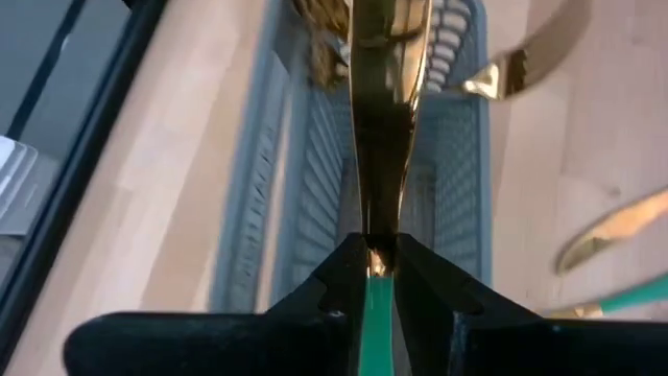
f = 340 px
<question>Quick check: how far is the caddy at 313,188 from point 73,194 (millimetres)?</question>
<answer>280mm.</answer>
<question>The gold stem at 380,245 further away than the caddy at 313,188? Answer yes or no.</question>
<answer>No.</answer>
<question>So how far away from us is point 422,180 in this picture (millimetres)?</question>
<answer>295mm.</answer>
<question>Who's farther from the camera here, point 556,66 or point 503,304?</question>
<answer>Point 556,66.</answer>
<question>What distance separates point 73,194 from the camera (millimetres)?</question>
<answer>325mm.</answer>
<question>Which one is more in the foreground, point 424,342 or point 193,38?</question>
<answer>Point 424,342.</answer>
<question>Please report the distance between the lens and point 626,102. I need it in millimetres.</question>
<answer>300mm.</answer>
